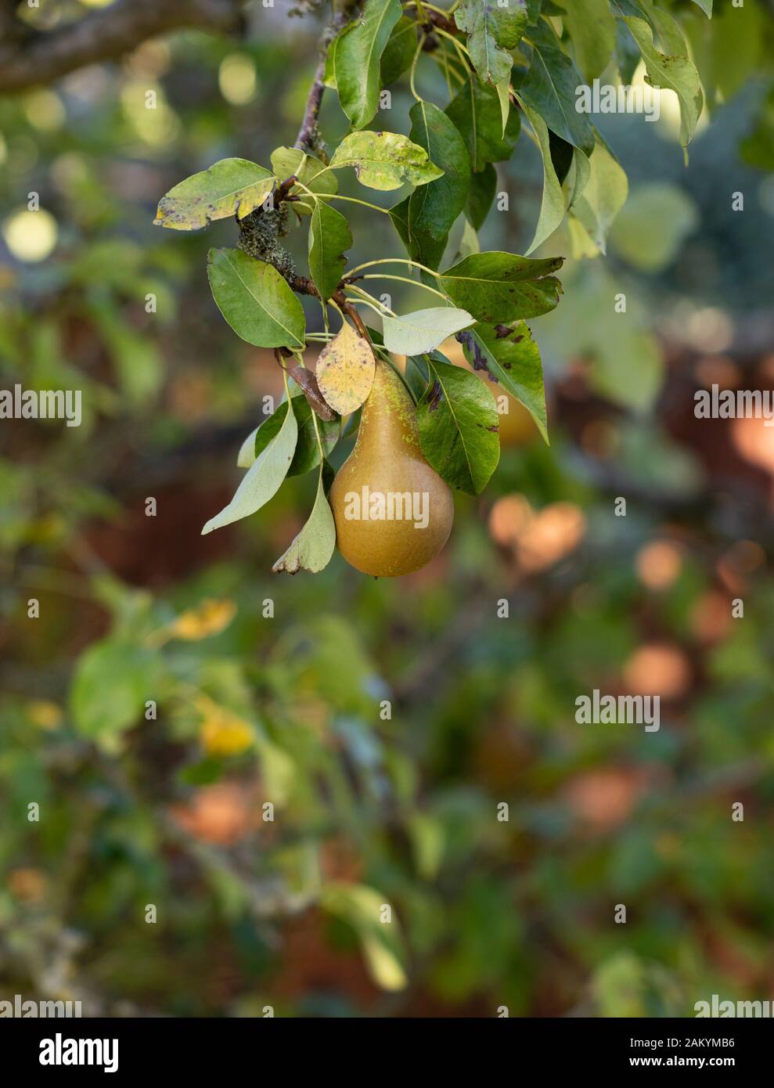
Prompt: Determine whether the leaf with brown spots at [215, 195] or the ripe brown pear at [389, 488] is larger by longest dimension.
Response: the ripe brown pear

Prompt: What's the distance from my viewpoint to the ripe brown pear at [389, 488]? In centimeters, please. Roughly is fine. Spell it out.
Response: eighty-four centimetres

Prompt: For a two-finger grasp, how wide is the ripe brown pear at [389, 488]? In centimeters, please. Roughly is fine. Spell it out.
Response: six centimetres

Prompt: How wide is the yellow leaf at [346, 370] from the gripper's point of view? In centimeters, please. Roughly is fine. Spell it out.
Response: three centimetres

